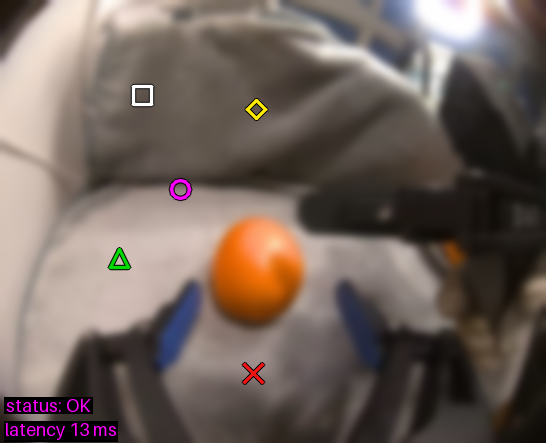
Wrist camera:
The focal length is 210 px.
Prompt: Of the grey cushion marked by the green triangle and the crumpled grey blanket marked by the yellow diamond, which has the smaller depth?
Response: The grey cushion.

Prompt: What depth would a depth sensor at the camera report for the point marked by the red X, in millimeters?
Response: 114 mm.

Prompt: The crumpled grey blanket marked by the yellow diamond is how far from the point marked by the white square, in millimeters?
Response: 119 mm.

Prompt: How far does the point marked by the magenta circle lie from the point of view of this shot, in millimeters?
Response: 220 mm.

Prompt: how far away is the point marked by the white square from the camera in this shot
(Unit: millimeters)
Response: 149 mm.

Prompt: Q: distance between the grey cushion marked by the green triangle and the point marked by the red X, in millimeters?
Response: 139 mm.

